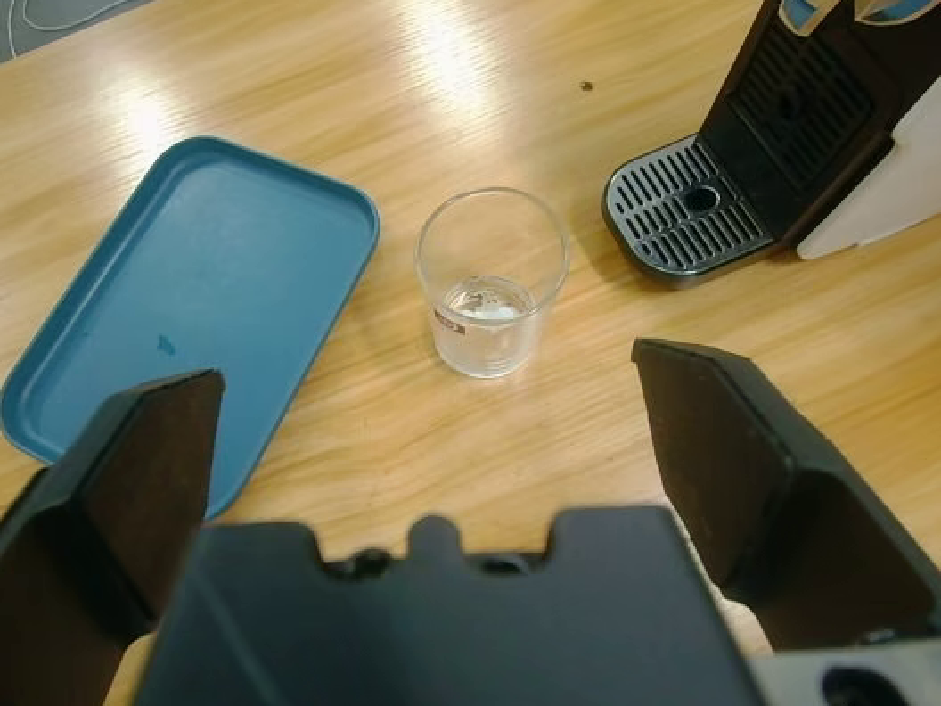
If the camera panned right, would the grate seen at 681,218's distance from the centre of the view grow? No.
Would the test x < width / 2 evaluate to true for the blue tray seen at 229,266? Yes.
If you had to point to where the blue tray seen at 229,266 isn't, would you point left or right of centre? Right.
